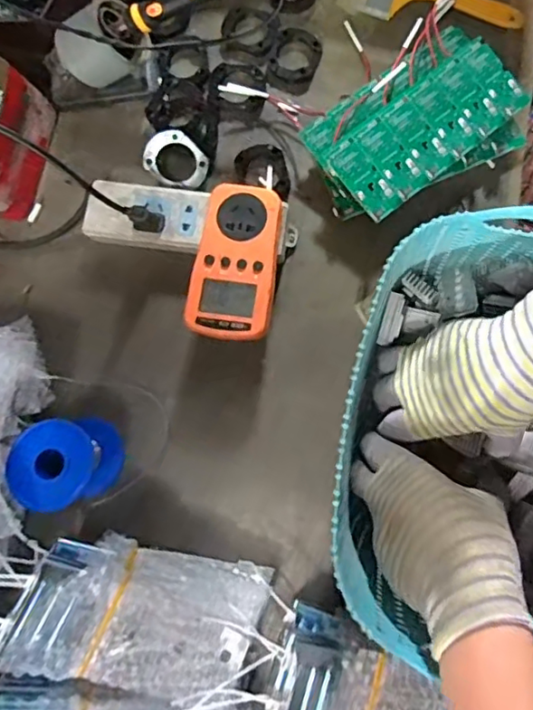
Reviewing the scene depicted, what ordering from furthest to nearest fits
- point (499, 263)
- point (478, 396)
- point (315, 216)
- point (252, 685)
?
1. point (315, 216)
2. point (252, 685)
3. point (499, 263)
4. point (478, 396)

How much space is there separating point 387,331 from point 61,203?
13.32 inches

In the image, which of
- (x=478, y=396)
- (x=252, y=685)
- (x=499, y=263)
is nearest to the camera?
(x=478, y=396)

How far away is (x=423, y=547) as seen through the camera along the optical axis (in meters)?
0.363

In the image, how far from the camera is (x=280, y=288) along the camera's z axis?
0.529 m

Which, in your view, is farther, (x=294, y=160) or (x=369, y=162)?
(x=294, y=160)

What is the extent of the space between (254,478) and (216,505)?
0.037 metres

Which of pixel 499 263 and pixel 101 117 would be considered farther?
pixel 101 117

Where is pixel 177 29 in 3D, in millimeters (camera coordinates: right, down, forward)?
(-92, -343, 557)

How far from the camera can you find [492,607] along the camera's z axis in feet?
1.038

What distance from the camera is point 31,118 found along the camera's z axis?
0.530 meters

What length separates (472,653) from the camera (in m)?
0.321

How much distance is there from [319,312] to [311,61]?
0.258 metres

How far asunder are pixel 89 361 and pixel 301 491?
0.223 metres

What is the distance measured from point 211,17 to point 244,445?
0.434 metres

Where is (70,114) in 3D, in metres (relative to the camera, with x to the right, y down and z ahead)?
(-0.191, -0.242, 0.558)

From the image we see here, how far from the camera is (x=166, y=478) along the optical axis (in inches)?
21.03

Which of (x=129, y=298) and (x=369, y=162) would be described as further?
(x=129, y=298)

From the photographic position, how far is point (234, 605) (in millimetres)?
465

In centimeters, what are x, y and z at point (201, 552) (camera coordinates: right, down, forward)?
(-4.8, 15.7, 52.7)

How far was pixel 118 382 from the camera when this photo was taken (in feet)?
1.776

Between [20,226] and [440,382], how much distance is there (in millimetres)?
422

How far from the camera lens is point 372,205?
0.489m
